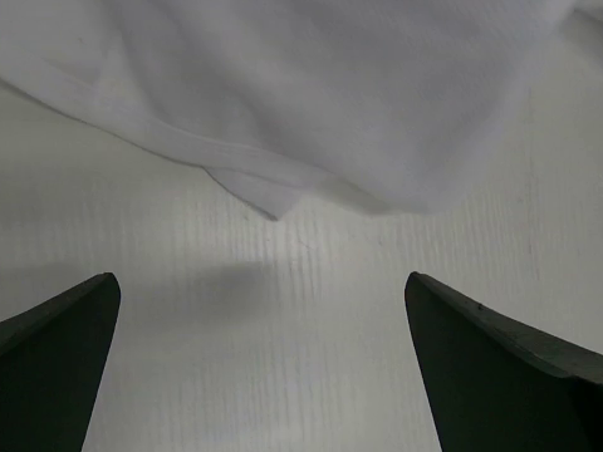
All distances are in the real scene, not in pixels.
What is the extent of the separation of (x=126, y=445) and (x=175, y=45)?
169 millimetres

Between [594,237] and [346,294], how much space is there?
15.7 centimetres

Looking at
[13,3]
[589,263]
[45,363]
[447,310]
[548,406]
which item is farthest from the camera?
[589,263]

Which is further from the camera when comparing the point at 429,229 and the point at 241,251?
the point at 429,229

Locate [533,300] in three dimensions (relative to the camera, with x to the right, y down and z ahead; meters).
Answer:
(0.123, 0.040, 0.271)

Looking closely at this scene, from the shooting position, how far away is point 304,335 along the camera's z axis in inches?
8.81

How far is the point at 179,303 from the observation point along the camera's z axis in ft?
0.67

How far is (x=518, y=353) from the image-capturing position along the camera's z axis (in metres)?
0.09

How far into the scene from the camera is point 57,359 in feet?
0.34

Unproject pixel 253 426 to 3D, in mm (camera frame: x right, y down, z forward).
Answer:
(-21, 87, 213)

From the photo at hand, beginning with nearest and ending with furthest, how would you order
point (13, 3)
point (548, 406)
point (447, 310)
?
point (548, 406) → point (447, 310) → point (13, 3)

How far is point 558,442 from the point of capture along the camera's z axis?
7.6 cm

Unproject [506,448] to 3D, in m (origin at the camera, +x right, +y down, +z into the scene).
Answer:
(0.037, 0.041, 0.092)

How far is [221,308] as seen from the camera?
0.21 metres

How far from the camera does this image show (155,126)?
20.5cm

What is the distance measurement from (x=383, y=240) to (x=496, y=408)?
0.15m

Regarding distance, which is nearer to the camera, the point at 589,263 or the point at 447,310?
the point at 447,310

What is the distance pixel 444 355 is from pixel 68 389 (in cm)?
9.0

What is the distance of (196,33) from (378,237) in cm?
12.5

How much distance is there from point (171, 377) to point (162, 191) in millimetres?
78

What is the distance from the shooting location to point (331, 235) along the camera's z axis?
231 millimetres

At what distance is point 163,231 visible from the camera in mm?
204

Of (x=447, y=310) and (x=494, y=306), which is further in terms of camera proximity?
(x=494, y=306)
